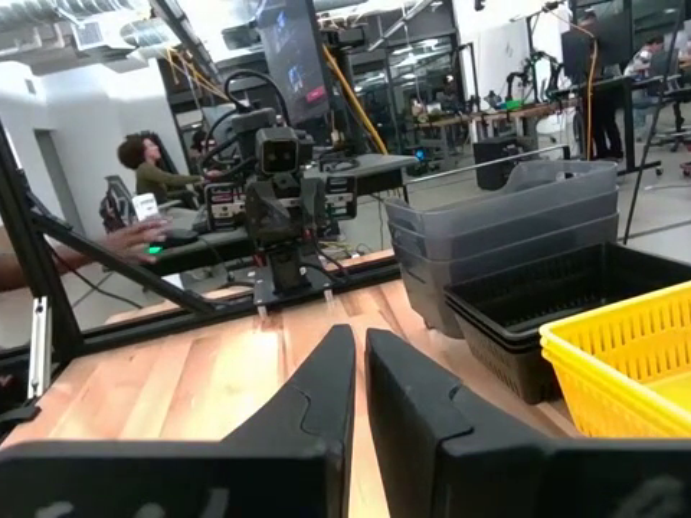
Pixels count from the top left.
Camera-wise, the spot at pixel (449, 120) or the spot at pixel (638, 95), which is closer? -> the spot at pixel (638, 95)
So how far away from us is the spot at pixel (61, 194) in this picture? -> 4.55 meters
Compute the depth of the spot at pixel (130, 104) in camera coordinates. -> 4.53 meters
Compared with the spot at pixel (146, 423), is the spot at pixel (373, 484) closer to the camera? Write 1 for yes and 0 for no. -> 1
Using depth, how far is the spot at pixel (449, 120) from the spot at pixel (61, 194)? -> 4.12 meters
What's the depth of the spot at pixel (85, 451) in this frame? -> 0.03 meters
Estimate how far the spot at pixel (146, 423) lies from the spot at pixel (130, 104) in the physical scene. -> 4.80 meters
